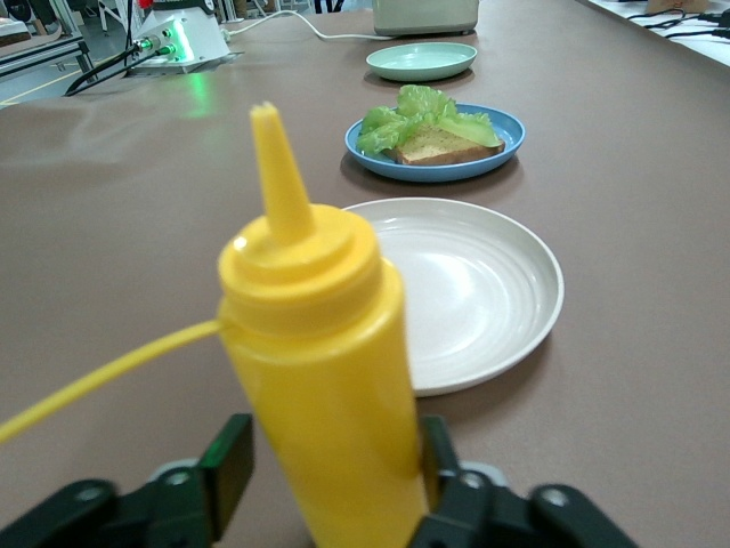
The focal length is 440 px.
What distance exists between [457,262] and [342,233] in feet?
0.82

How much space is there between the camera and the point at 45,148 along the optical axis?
62.8cm

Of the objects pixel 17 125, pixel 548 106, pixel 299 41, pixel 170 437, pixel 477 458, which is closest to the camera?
pixel 477 458

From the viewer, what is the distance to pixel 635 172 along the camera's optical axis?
43.2 centimetres

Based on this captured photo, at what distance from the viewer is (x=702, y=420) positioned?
22.3 cm

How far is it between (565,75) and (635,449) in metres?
0.66

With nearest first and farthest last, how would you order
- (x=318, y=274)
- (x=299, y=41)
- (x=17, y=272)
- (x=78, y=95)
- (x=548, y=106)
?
(x=318, y=274) → (x=17, y=272) → (x=548, y=106) → (x=78, y=95) → (x=299, y=41)

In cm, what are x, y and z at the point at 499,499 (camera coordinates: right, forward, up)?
(3.3, 11.1, -5.6)

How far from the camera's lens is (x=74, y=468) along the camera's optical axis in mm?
230

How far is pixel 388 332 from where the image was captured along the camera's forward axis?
4.07 inches

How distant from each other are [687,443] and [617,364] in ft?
0.17

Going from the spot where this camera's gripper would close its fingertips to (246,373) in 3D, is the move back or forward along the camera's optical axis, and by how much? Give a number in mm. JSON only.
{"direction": "back", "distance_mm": 57}

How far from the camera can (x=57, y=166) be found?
1.876 feet

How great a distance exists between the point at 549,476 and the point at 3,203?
23.66 inches

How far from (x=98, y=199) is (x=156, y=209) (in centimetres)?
8.7

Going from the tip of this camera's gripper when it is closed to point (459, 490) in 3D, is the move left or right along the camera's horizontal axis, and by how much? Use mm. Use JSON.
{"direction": "right", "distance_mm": 33}

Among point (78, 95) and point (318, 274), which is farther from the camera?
point (78, 95)

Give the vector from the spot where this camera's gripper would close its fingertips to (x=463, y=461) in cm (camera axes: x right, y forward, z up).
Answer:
(5.8, 5.3, -3.2)

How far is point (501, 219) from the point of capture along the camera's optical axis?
1.113 ft

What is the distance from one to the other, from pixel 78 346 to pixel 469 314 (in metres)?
0.27

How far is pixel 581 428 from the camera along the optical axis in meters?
0.23

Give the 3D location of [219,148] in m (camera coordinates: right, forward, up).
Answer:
(-0.193, 0.573, 0.165)

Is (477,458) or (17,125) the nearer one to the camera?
(477,458)

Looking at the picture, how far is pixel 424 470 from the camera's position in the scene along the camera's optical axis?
0.438 ft

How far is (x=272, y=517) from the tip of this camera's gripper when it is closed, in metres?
0.07

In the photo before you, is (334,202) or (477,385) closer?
(477,385)

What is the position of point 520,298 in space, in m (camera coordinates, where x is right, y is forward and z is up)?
(0.101, 0.292, -0.015)
